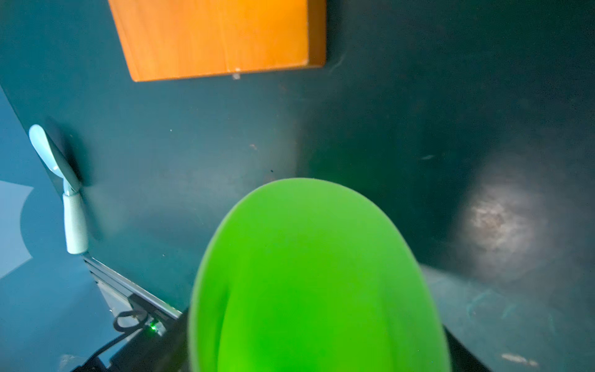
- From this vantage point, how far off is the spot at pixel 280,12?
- In this image, the depth of the spot at pixel 280,12 is roughly 7.6 cm.
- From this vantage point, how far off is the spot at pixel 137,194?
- In this image, the depth of the spot at pixel 137,194 is roughly 22.5 cm.
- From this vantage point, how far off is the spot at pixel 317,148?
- In this image, the depth of the spot at pixel 317,148 is roughly 10.8 cm.
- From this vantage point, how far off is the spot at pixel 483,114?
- In this image, the depth of the spot at pixel 483,114 is roughly 7.4 cm.
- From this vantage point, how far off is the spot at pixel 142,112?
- In this image, the depth of the spot at pixel 142,112 is roughly 17.0 cm.
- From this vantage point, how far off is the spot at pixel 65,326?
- In this image, the depth of the spot at pixel 65,326 is roughly 46.4 cm.
